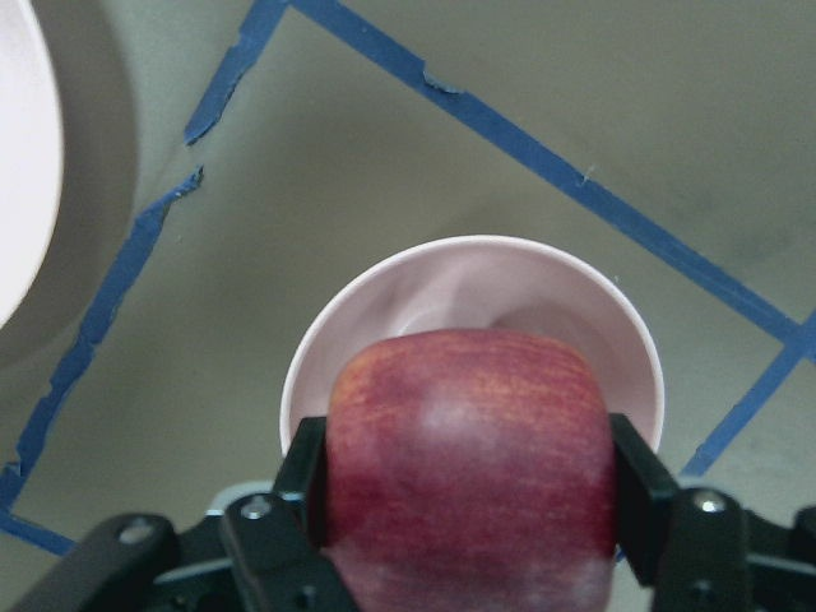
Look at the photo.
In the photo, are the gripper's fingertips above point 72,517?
Yes
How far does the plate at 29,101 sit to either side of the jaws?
136 mm left
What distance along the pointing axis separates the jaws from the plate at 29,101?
46 mm
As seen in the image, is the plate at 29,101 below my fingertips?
No
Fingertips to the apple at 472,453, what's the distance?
35 mm
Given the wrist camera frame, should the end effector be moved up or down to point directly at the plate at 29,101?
Up
